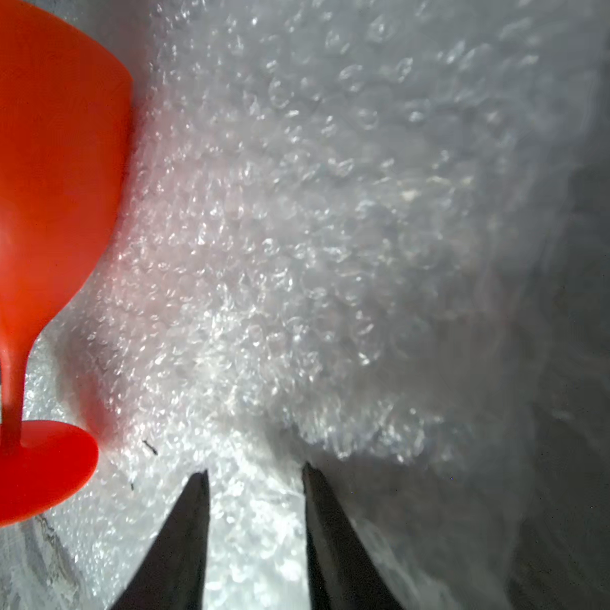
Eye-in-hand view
> How far is it, along the gripper's heading, from the fingertips to the bubble wrap sheet at pixel (293, 318)?
a: 1.0 inches
b: 0.1 inches
c: 0.2 inches
d: 0.5 inches
a
> which direction should the robot hand go, and how much, to face the bubble wrap sheet at pixel (293, 318) straight on
a: 0.3 inches right, then 1.5 inches up
b: 0.3 inches right, then 1.5 inches down
a
